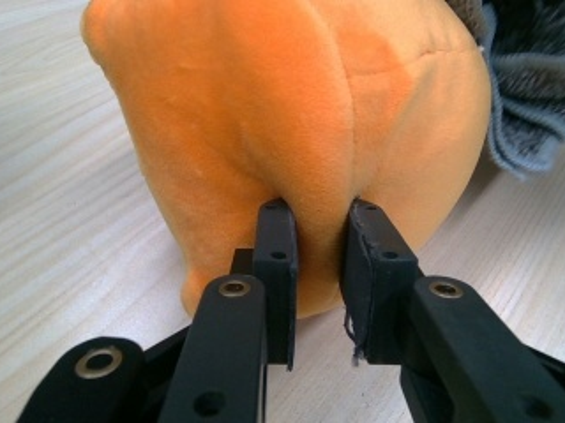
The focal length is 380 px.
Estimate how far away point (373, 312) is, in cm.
7.6
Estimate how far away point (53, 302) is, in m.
0.15
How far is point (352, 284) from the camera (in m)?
0.09
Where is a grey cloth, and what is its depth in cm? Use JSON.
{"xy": [541, 37], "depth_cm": 15.2}
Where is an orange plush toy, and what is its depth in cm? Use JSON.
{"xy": [308, 101], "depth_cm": 8.4}
